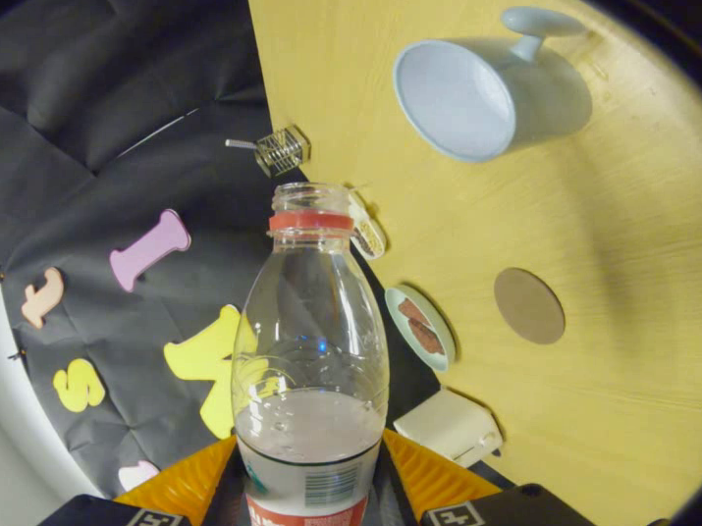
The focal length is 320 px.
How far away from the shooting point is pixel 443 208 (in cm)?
36.3

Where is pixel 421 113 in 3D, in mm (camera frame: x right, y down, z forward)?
(45, -104, 166)

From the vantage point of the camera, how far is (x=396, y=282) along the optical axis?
2.030 ft

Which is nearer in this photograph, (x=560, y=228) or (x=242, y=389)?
(x=242, y=389)

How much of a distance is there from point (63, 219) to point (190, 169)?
528 mm

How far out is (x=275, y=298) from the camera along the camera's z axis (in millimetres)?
101

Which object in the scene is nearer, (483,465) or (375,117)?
(375,117)

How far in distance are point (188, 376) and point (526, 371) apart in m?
0.782

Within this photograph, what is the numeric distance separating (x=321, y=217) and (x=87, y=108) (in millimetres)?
1055

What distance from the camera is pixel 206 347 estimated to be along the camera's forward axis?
738 mm

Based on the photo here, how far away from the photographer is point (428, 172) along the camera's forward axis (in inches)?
13.61

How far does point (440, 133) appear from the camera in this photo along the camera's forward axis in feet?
0.541

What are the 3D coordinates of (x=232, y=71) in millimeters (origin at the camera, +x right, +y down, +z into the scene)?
(-352, -764, 813)

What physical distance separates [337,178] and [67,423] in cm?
117.4

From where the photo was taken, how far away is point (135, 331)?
72.6cm

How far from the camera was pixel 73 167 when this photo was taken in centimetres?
70.3

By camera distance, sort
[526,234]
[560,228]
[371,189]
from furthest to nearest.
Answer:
[371,189] → [526,234] → [560,228]

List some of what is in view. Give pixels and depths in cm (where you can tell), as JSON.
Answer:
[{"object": "yellow wood-grain table", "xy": [579, 414]}, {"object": "pale blue cup", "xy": [457, 100], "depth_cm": 14.0}, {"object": "bottle", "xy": [309, 375], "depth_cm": 9.4}, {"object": "round brown coaster", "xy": [528, 305], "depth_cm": 30.8}, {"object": "small dish", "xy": [420, 326]}]
